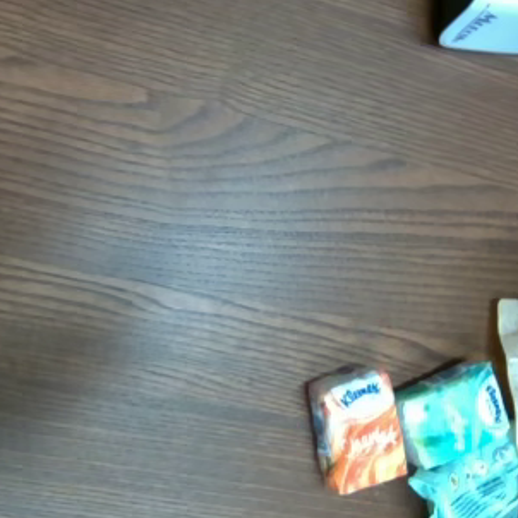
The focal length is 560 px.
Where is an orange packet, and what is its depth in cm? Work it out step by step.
Pixel: (352, 402)
Edge pixels: (345, 369), (366, 485)
Apparent span = √((366 − 345)² + (485 − 369)²) = 118 px
True span ≈ 7.8 cm
Distance from the camera = focal length × true span / apparent span = 560 × 7.8 / 118 = 37.0 cm
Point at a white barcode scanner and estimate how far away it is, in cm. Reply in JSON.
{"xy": [493, 21], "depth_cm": 36.6}
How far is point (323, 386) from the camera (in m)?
0.369
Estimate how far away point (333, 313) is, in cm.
38.9
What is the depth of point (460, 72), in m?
0.404
